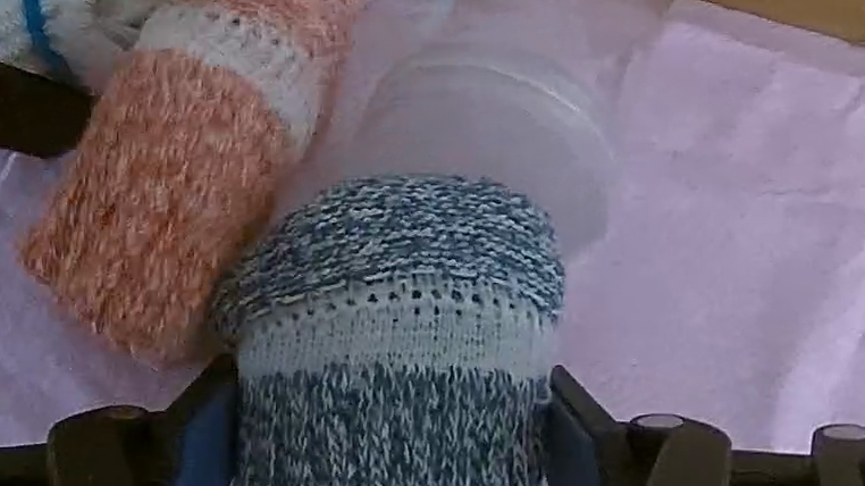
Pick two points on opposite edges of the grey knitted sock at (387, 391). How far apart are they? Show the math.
Real span ~ 4.5 cm
Edges: (242, 390), (546, 394)
Apparent span = sqrt((546 - 242)**2 + (394 - 390)**2) = 304 px
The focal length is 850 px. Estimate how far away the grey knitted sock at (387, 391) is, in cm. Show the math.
Depth = focal length * real span / apparent span = 850 * 4.5 / 304 = 12.6 cm
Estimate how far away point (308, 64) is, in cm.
14.8
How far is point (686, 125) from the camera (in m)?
0.204
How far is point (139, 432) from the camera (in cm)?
9.7
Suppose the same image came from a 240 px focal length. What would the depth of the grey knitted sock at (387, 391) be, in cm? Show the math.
Depth = focal length * real span / apparent span = 240 * 4.5 / 304 = 3.6 cm
